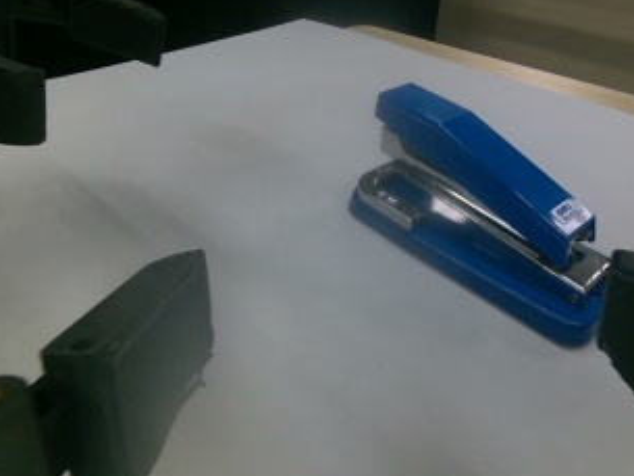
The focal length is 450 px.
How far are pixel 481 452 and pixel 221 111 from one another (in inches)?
11.88

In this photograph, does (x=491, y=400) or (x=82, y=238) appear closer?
(x=491, y=400)

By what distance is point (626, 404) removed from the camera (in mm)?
142

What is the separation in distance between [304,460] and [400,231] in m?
0.111

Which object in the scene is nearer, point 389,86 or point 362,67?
point 389,86

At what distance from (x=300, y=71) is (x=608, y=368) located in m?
0.351

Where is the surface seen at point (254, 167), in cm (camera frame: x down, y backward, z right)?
(-4.4, -28.6, -3.8)

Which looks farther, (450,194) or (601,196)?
(601,196)

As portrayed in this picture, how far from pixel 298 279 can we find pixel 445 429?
90mm

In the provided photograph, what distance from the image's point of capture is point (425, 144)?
19.8cm

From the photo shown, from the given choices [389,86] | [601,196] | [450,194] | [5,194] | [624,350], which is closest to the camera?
[624,350]

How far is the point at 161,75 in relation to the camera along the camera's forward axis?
0.430 meters

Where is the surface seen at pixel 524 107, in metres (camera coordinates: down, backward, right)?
(-0.100, -0.330, 0.159)

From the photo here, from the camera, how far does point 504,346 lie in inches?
6.51

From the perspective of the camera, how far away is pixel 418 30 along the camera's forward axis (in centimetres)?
120.4

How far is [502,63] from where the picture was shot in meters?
0.470

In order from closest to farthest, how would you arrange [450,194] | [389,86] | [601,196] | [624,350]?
1. [624,350]
2. [450,194]
3. [601,196]
4. [389,86]

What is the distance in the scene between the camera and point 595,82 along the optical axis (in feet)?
4.079

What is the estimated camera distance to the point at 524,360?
0.523 ft

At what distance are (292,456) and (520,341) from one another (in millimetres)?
94

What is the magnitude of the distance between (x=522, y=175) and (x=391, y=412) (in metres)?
0.106

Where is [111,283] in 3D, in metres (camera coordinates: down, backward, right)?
(0.021, -0.212, -0.091)

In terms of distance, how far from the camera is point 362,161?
0.928ft
